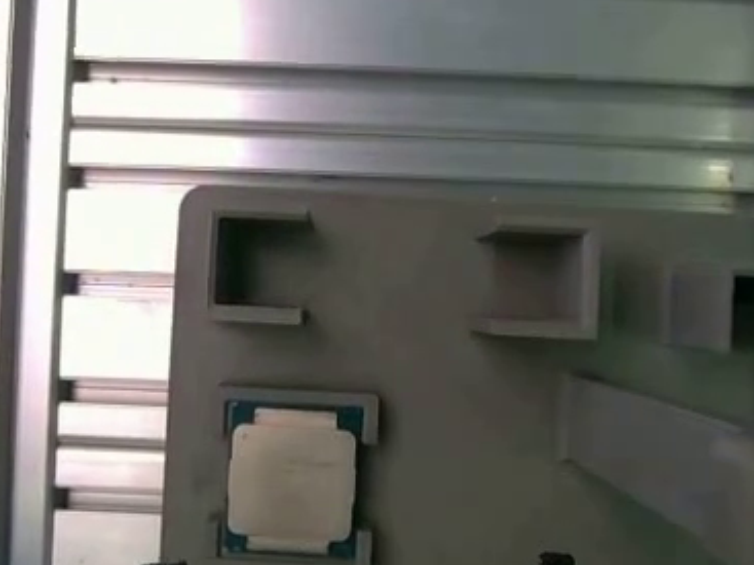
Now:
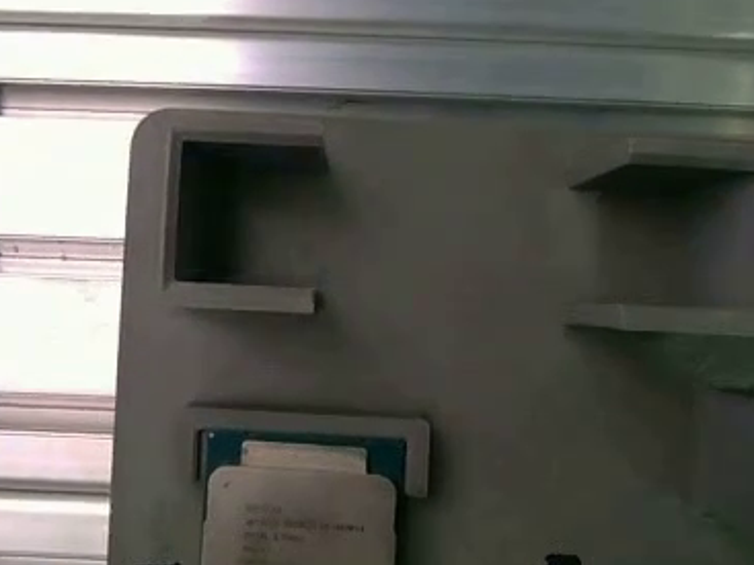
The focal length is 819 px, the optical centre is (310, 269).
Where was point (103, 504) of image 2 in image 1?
[160, 454]
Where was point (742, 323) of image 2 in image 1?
[569, 330]
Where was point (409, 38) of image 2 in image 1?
[368, 136]
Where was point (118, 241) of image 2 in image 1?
[169, 274]
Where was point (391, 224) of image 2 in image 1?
[355, 264]
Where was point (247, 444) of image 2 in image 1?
[258, 410]
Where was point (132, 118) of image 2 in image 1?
[180, 189]
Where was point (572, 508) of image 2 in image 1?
[476, 455]
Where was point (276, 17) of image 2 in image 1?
[279, 121]
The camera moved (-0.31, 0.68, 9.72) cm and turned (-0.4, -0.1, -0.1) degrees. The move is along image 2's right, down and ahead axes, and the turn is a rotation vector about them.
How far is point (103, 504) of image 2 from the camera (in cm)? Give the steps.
Same point in image 1: (160, 454)
Lens distortion: small
Without the rotation = (160, 454) rotated by (0.4, 0.1, 0.1) degrees = (161, 448)
Disparity in x = 161 - 103 = 58 px
Pixels from centre = 161 - 310 = -149 px
Depth = (focal length * move right - pixels from centre * move ahead) / disparity = (819 * (-0.31) - (-149) * 9.72) / 58 = (-253.89 - (-1448.28)) / 58 = 1194.39 / 58 = 20.6 cm
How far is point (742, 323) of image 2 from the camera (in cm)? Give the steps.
Same point in image 1: (569, 330)
Lens distortion: small
Without the rotation = (569, 330) rotated by (0.4, 0.1, 0.1) degrees = (570, 325)
Disparity in x = 570 - 742 = -172 px
Pixels from centre = 570 - 310 = 260 px
Depth = (focal length * move right - pixels from centre * move ahead) / disparity = (819 * (-0.31) - 260 * 9.72) / (-172) = (-253.89 - 2527.2) / (-172) = -2781.09 / (-172) = 16.2 cm
